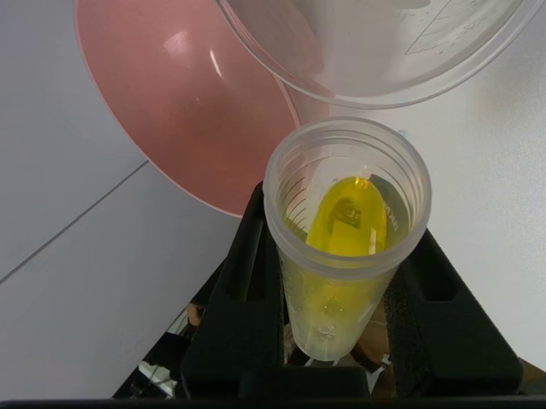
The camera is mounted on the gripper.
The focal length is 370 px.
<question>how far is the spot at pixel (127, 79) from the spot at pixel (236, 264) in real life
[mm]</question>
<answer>Close to 195 millimeters.</answer>
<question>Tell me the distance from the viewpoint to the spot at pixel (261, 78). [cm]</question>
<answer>Depth: 24.4 centimeters.</answer>
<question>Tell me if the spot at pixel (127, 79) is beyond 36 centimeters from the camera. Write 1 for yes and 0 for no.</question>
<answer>0</answer>
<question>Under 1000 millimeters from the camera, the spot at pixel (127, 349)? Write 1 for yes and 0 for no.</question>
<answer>1</answer>
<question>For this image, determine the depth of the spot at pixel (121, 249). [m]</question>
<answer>That's 0.451 meters.</answer>
